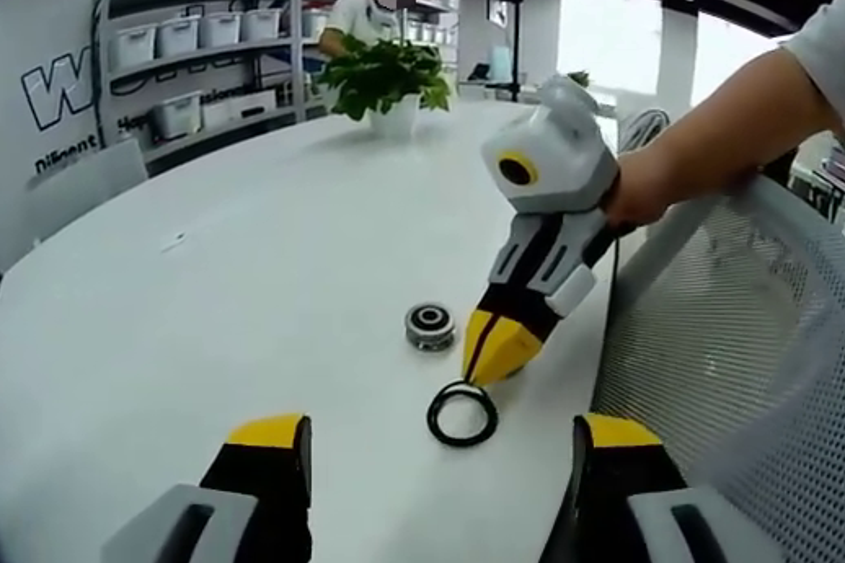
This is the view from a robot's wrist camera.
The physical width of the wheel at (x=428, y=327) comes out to 0.040 m.
